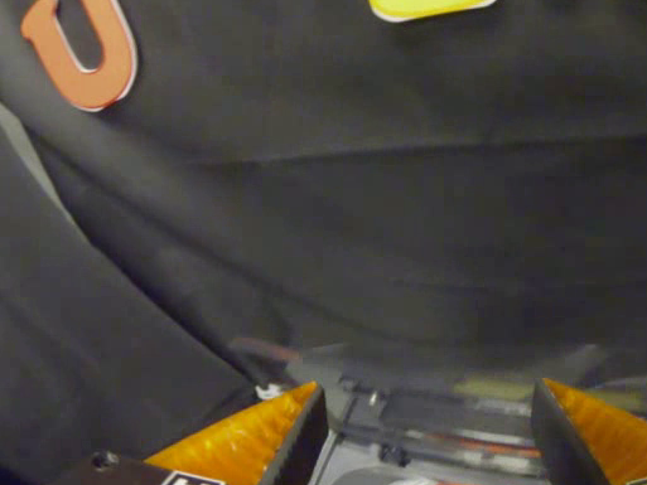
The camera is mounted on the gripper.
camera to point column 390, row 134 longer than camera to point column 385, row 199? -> No
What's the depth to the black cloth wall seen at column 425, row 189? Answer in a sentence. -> It's 48.3 centimeters away.
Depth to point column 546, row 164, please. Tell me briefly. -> 38.2 centimeters, roughly.
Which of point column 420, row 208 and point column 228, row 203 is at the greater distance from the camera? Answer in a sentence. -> That's point column 228, row 203.
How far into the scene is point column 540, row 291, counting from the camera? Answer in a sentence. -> Point column 540, row 291 sits about 57.3 centimeters away.
